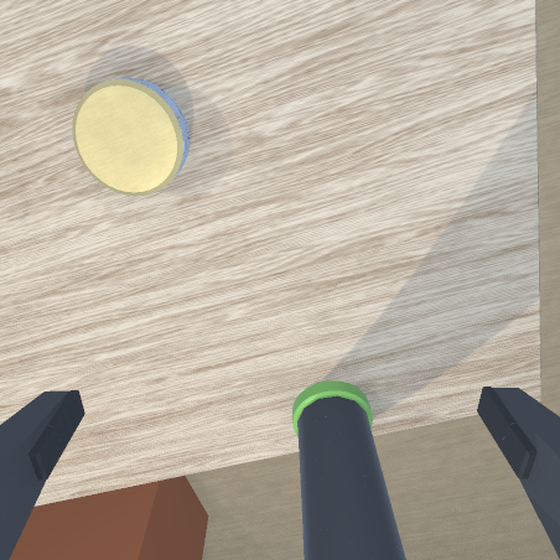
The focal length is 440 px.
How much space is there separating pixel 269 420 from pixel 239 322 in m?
0.138

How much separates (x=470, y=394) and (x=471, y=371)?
0.110 feet

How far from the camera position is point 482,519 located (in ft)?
6.238

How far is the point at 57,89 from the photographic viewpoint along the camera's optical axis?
1.157 ft

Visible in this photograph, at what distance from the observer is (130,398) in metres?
0.490

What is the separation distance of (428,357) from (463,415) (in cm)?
9.9

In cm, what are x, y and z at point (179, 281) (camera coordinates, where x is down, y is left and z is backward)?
(0.2, 9.9, -42.7)

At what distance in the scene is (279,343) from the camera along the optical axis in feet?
1.507

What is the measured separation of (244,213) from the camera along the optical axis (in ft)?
1.306

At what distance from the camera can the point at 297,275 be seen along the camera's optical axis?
0.425m

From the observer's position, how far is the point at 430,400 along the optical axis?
495 millimetres

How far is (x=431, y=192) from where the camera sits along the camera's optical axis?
0.392 meters

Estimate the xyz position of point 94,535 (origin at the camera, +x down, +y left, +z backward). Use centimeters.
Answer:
(86.7, 62.8, -141.3)

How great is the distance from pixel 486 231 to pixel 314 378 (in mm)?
227
